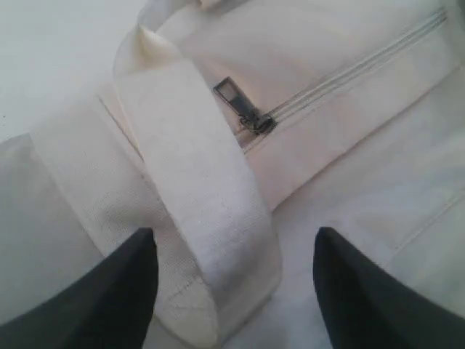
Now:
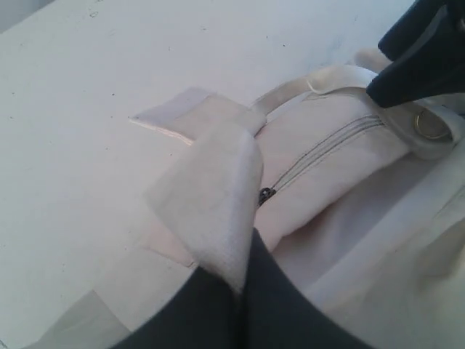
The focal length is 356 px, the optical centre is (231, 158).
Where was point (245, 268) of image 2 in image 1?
on the gripper
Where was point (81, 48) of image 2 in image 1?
out of view
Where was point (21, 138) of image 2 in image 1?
out of view
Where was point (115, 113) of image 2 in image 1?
out of view
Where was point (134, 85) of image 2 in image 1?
out of view
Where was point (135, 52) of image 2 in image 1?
out of view
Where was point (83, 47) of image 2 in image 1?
out of view
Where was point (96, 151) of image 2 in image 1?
out of view
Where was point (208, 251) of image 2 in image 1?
moved
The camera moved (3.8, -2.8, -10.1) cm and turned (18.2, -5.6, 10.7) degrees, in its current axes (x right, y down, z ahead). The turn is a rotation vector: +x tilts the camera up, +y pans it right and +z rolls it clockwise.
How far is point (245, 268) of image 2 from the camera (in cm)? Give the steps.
Match in image 1: it moves with the camera, so can't triangulate
Depth ~ 8.9 cm
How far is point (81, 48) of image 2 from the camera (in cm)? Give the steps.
Match in image 1: out of view, so can't triangulate
Depth ~ 40.0 cm
